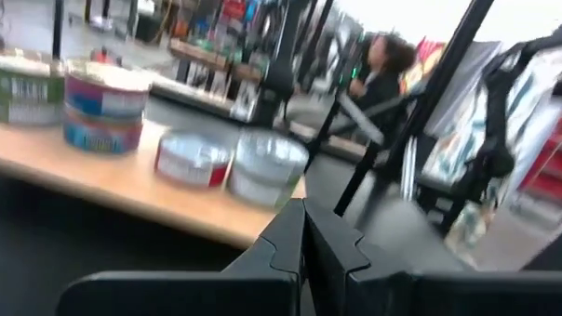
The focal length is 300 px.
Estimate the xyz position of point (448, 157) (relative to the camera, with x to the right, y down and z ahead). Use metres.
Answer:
(1.745, -0.004, 3.144)

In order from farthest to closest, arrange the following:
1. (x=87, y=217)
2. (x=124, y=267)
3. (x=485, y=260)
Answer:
1. (x=485, y=260)
2. (x=87, y=217)
3. (x=124, y=267)

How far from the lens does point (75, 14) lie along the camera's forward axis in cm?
431.5

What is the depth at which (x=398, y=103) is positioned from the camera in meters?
0.750

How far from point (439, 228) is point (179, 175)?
79.5 cm

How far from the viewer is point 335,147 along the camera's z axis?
2.647ft

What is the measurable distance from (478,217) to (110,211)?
2.873 metres

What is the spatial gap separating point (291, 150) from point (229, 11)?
3797 millimetres

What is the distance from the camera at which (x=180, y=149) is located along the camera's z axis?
13.25 inches

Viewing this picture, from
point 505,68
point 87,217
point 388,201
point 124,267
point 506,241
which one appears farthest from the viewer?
point 506,241

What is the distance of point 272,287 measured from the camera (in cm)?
3.4

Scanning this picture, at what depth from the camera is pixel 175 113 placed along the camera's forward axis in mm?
671

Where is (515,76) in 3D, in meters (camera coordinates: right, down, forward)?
(0.592, -0.206, 0.766)

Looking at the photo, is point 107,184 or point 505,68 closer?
point 107,184

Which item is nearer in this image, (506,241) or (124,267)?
(124,267)

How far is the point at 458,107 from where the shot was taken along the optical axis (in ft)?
10.931

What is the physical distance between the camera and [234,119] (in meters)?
0.772

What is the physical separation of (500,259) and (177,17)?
442.6 cm

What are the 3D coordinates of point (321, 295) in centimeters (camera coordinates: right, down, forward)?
(1.0, 3.5, 7.7)

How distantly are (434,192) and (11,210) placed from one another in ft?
2.830

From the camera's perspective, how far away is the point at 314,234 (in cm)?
8.1

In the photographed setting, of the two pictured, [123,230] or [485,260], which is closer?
[123,230]

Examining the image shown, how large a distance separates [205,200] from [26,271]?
0.522 ft
